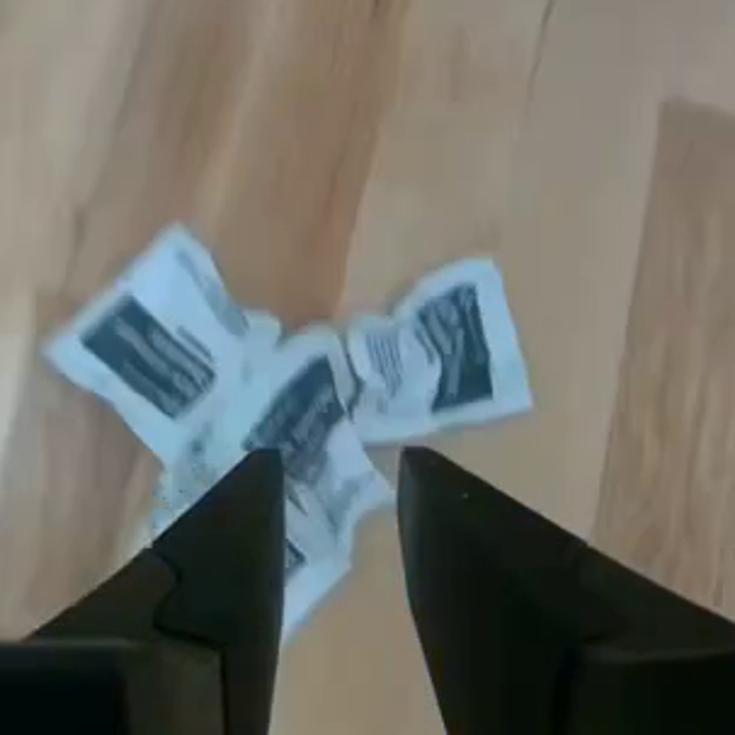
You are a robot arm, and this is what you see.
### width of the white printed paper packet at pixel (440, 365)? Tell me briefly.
About 4.9 cm across.

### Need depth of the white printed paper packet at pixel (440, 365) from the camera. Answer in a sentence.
The depth is 22.4 cm.

